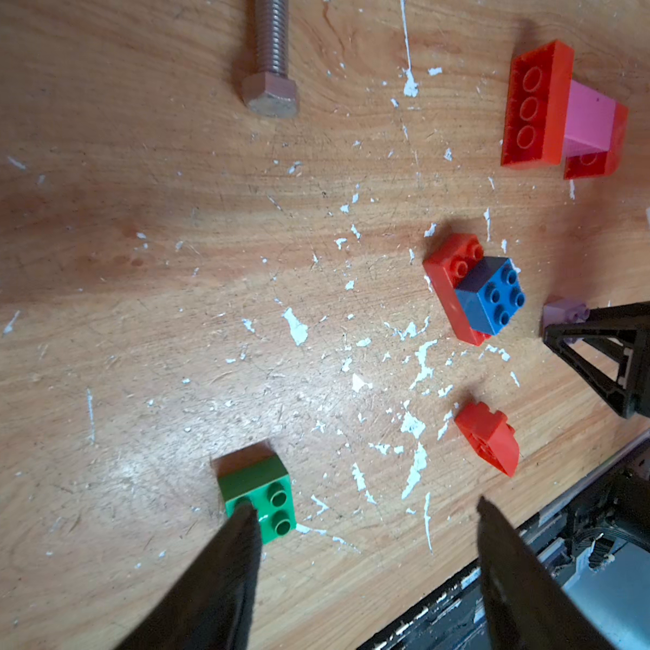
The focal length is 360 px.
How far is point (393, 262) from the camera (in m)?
0.218
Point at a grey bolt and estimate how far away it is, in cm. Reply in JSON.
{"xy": [267, 89], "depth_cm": 14.5}
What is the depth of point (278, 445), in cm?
19.8
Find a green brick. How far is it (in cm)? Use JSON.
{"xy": [260, 483], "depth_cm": 17.7}
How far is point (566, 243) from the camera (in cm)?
31.0
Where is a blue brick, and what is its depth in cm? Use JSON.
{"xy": [492, 296], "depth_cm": 21.7}
